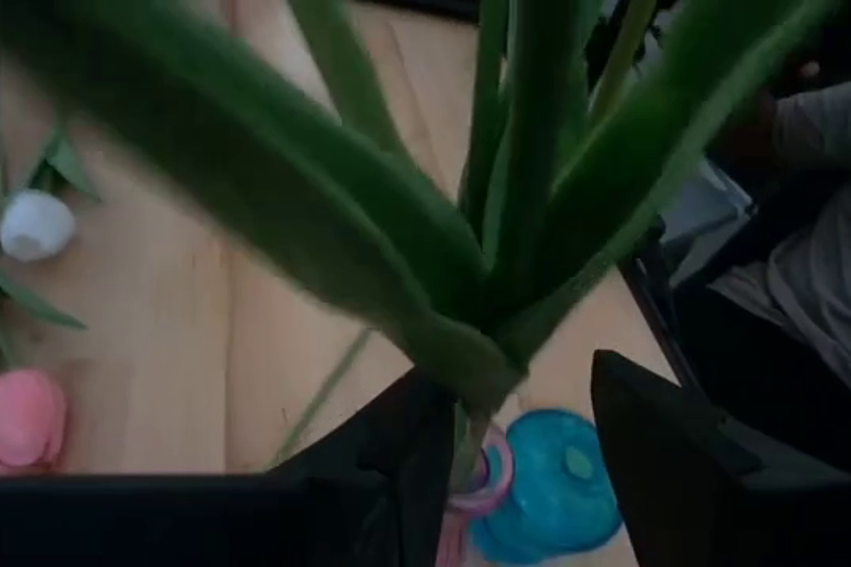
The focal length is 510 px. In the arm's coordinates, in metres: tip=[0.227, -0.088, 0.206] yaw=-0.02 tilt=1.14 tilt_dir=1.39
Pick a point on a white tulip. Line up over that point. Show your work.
White tulip: pixel (37, 222)
Where the gripper would land: (530, 377)
Offset right in the picture ≈ -0.229 m
Offset up in the picture ≈ 0.172 m
Picture right, in the arm's axes = (cos(yaw), sin(yaw)) = (cos(-0.02), sin(-0.02)) = (1.000, -0.020)
Picture up, in the arm's axes = (-sin(yaw), cos(yaw)) = (0.020, 1.000)
Move = offset right × picture right + offset up × picture up = -0.229 × (1.000, -0.020) + 0.172 × (0.020, 1.000) = (-0.226, 0.177) m
Goal = tip + move = (0.227, -0.088) + (-0.226, 0.177) = (0.001, 0.089) m
Distance to move = √((-0.226)² + 0.177²) = 0.287 m
Lined up before moving (within 0.02 m)? 0.287 ≥ 0.02, so no
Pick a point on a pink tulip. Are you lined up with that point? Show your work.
Pink tulip: pixel (24, 403)
Where the gripper would land: (530, 377)
Offset right in the picture ≈ -0.180 m
Offset up in the picture ≈ 0.065 m (measured in the arm's xy plane; from this camera angle, the point appears below the landing spot)
Picture right, in the arm's axes = (cos(yaw), sin(yaw)) = (cos(-0.02), sin(-0.02)) = (1.000, -0.020)
Picture up, in the arm's axes = (-sin(yaw), cos(yaw)) = (0.020, 1.000)
Move = offset right × picture right + offset up × picture up = -0.180 × (1.000, -0.020) + 0.065 × (0.020, 1.000) = (-0.179, 0.069) m
Goal = tip + move = (0.227, -0.088) + (-0.179, 0.069) = (0.048, -0.019) m
Distance to move = √((-0.179)² + 0.069²) = 0.192 m
Lined up (within 0.02 m)? 0.192 ≥ 0.02, so no
